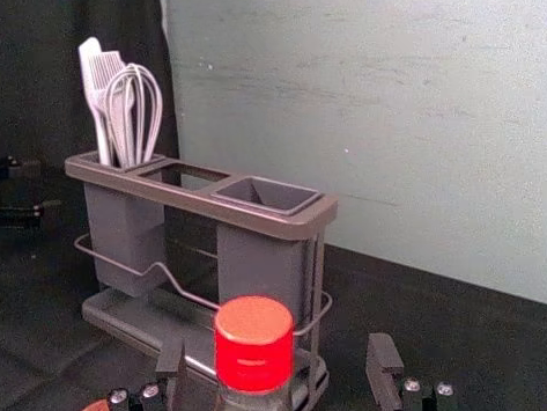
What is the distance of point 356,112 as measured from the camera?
831mm

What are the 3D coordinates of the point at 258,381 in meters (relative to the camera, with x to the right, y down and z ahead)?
(-0.005, 0.061, 0.162)

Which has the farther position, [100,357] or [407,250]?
[407,250]

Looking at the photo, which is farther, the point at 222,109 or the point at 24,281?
the point at 222,109

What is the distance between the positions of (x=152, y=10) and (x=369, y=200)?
604 millimetres

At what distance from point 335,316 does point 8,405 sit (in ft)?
0.968

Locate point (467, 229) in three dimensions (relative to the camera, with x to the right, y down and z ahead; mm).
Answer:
(332, 41, 802)

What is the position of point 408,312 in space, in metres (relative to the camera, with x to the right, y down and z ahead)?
(0.135, 0.106, 0.471)

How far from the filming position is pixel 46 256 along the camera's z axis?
54.6 centimetres

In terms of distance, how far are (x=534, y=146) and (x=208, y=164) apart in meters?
0.645

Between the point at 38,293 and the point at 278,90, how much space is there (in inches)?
23.18

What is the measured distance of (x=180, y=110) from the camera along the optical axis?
1.042m

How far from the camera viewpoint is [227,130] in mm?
990

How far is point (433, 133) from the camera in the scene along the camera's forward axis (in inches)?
30.55

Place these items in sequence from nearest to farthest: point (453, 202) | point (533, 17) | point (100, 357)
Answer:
point (100, 357)
point (533, 17)
point (453, 202)

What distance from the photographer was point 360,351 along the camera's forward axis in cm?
41.6

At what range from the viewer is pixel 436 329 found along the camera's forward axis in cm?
44.7

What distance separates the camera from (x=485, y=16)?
0.680 meters

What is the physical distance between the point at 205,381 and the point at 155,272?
0.350 ft

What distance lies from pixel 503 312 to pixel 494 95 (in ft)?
1.252

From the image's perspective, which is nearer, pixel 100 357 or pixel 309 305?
pixel 309 305

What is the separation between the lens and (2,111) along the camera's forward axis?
84.2 centimetres

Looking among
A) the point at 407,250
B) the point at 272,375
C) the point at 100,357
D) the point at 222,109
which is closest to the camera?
the point at 272,375
